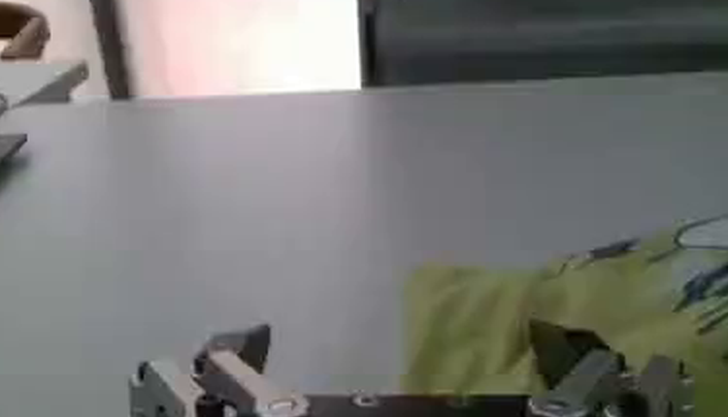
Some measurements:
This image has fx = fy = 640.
further back: point (235,160) or point (567,303): point (235,160)
real distance point (661,88) to point (313,268) (cm): 40.2
point (313,268) distance from lens (cm): 32.6
